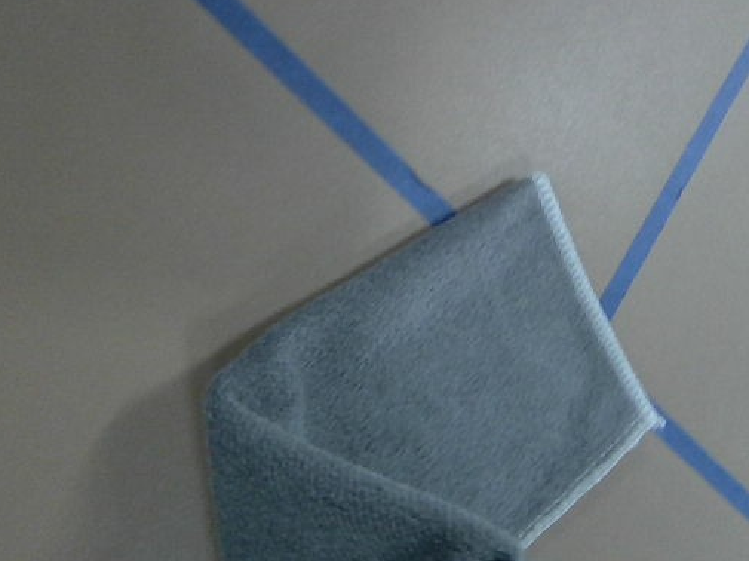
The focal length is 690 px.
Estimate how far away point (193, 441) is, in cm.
20.8
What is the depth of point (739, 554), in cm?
31.9
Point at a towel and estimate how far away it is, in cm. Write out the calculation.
Location: (405, 431)
Edges: (222, 541), (606, 320)
Span in pixels = √((606 - 222)² + (541 - 320)²) = 443 px
Physical span ≈ 16.1 cm
Depth = focal length · physical span / span in pixels = 690 · 16.1 / 443 = 25.1 cm
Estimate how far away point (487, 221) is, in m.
0.257
